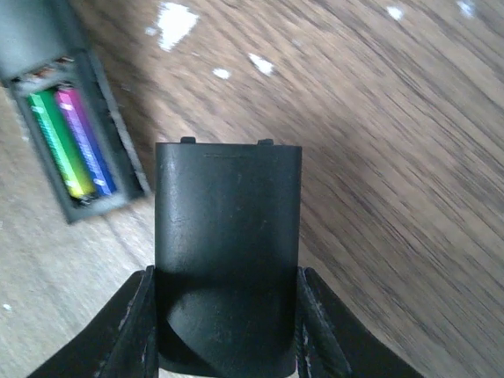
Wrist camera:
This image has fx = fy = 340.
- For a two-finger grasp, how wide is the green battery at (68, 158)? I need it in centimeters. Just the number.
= 1.0
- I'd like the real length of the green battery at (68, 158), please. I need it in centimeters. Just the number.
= 4.3
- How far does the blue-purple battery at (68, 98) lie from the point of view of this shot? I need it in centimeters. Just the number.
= 12.6
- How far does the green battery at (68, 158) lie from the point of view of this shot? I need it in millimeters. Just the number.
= 131
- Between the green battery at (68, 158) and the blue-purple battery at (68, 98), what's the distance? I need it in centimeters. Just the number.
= 2.3
